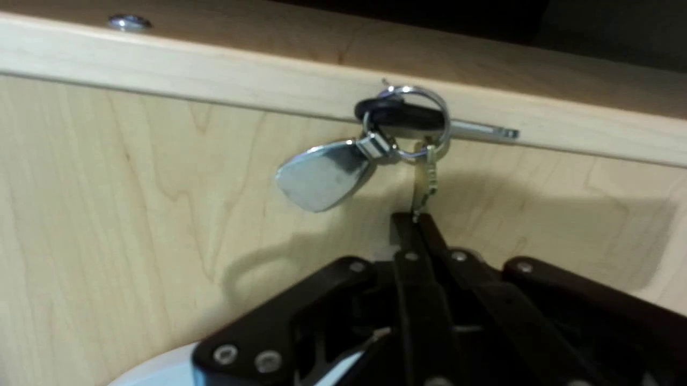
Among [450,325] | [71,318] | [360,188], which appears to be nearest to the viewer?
[450,325]

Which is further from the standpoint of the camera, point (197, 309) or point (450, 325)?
point (197, 309)

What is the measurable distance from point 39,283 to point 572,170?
0.232 m

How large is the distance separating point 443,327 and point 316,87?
88 mm

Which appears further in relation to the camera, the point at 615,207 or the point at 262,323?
the point at 615,207

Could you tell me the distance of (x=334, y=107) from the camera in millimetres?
140

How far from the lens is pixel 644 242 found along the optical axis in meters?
0.184

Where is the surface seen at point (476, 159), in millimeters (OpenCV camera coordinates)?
(52, -14, 155)

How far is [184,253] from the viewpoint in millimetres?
168

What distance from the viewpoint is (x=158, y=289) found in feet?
0.580

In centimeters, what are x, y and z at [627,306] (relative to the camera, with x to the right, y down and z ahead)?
(7.3, 2.9, 10.2)

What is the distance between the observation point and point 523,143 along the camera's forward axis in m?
0.153

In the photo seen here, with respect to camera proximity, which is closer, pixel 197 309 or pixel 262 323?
pixel 262 323

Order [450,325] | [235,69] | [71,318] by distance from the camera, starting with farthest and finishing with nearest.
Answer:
[71,318], [235,69], [450,325]

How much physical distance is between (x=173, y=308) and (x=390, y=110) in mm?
135

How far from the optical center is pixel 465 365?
7.5 cm

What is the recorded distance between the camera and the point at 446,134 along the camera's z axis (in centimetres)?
14.2

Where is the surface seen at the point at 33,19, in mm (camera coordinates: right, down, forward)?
(-95, -54, 120)

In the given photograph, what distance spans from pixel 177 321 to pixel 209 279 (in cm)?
3.2

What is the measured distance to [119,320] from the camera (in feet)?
0.607

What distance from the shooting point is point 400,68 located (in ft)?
0.474

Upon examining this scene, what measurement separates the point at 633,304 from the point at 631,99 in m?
0.107
